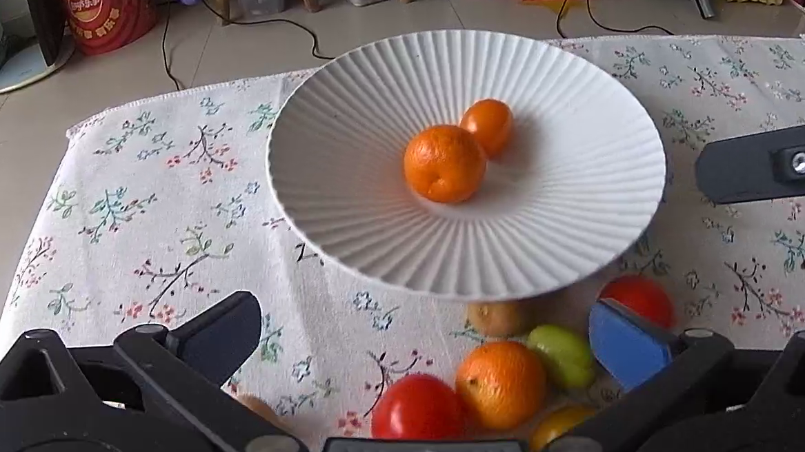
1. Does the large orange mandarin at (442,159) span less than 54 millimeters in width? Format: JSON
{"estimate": true}
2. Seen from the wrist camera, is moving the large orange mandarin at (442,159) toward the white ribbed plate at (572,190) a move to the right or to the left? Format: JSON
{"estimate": "right"}
